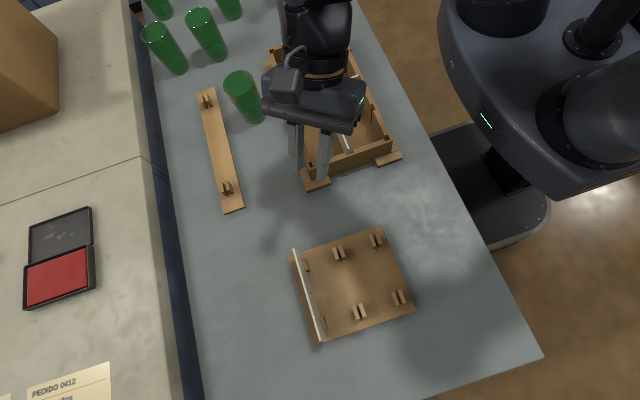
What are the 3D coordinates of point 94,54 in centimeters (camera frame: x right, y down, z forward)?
(-47.9, -30.9, 67.7)

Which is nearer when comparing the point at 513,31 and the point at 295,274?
the point at 295,274

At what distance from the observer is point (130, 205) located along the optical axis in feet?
1.779

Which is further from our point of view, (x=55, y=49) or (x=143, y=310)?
(x=55, y=49)

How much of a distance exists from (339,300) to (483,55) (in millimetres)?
496

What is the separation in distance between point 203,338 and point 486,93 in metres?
0.618

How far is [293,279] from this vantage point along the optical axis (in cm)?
51.5

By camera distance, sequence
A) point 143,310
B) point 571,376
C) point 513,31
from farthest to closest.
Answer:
point 571,376 > point 513,31 > point 143,310

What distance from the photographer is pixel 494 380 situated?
45.14 inches

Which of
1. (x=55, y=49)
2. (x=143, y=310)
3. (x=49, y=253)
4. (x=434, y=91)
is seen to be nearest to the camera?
(x=143, y=310)

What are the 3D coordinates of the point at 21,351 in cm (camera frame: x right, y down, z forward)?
(-45.1, 22.9, 48.1)

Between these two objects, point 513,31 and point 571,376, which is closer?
point 513,31

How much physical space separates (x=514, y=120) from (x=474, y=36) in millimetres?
186

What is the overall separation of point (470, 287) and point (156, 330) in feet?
1.535

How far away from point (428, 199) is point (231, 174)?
1.148ft

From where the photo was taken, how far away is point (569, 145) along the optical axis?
18.58 inches

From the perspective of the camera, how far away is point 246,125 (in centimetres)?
62.7

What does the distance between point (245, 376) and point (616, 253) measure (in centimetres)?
146.9

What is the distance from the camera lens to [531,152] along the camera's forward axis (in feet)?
1.683

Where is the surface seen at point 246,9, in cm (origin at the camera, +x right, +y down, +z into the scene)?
(-16.9, -43.9, 73.5)

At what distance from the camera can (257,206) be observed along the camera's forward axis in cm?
56.6

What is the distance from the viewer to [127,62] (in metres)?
0.658

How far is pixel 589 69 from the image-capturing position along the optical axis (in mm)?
473
